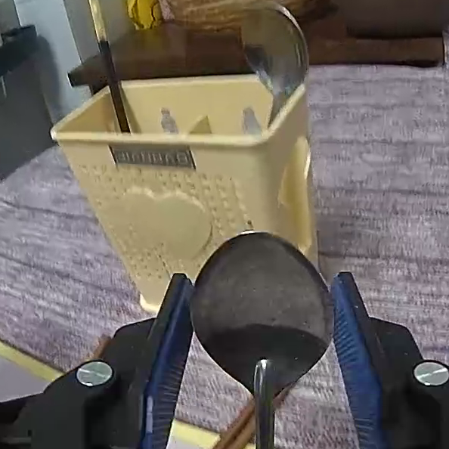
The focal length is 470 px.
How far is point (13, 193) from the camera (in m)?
0.526
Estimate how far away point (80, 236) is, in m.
0.431
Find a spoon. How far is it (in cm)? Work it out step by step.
Pixel: (275, 47)
Endpoints: (260, 3), (290, 96)
Span in the image = √((290 − 260)² + (96 − 3)²) = 98 px
Actual span ≈ 5.1 cm
Distance from the camera = focal length × actual span / span in the image = 470 × 5.1 / 98 = 24.5 cm
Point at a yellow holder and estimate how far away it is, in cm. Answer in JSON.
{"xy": [166, 196], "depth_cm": 24.5}
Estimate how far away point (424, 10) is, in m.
0.714
